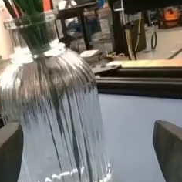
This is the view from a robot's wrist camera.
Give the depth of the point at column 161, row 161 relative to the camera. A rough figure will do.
10 centimeters.
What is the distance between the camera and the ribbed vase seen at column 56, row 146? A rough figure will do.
13 centimeters.
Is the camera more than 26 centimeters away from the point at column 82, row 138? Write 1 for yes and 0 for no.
0
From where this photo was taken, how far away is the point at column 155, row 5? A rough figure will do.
65 centimeters.
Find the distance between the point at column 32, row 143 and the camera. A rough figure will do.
13 centimeters.
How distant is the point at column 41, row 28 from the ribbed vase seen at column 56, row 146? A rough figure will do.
6 centimeters.
